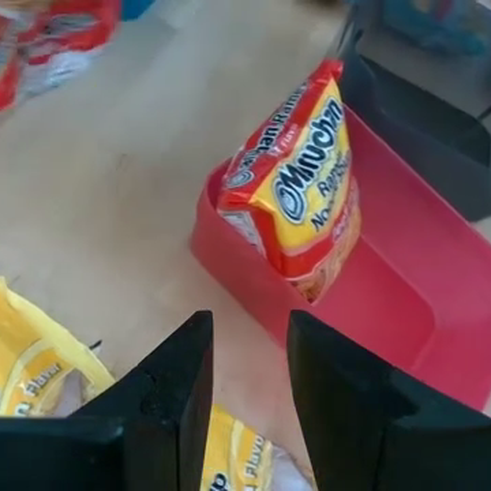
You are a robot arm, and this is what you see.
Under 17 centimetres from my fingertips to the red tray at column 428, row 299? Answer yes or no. no
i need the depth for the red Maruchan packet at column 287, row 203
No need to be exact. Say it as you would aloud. twenty-one centimetres
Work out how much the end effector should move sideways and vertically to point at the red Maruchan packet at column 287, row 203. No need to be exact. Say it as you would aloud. three centimetres to the right, then one centimetre up
